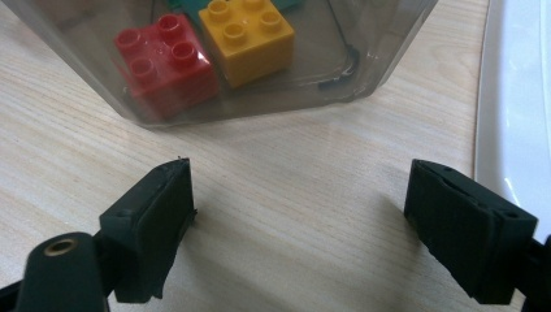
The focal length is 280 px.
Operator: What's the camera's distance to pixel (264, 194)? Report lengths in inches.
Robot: 4.2 inches.
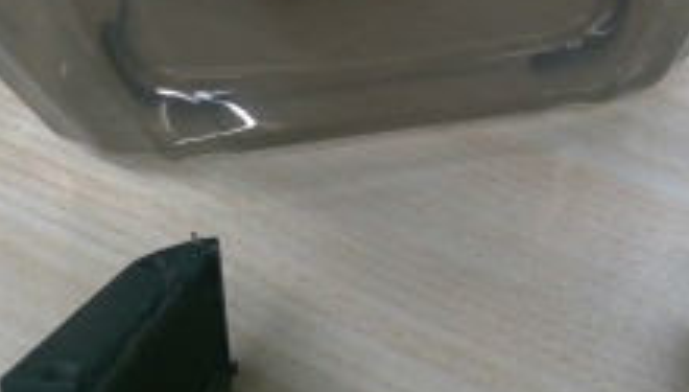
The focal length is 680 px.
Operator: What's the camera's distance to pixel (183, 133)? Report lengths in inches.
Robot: 5.0 inches.
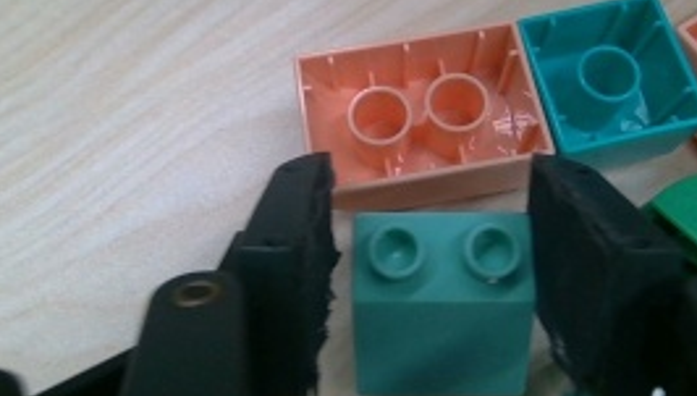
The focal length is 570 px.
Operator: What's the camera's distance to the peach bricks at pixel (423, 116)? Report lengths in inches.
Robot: 4.6 inches.
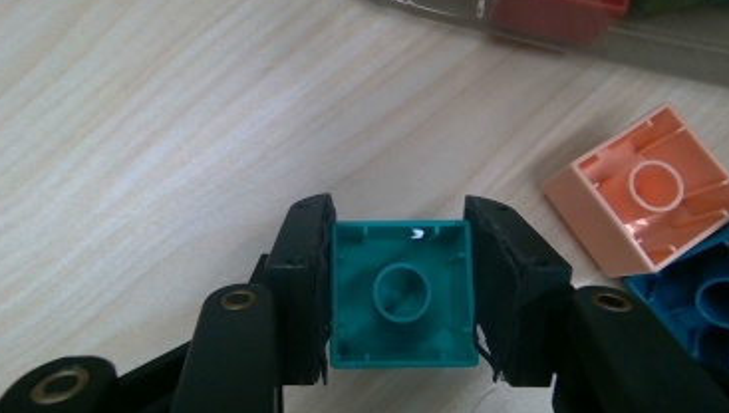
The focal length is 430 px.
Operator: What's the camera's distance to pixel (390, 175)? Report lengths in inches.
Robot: 5.1 inches.
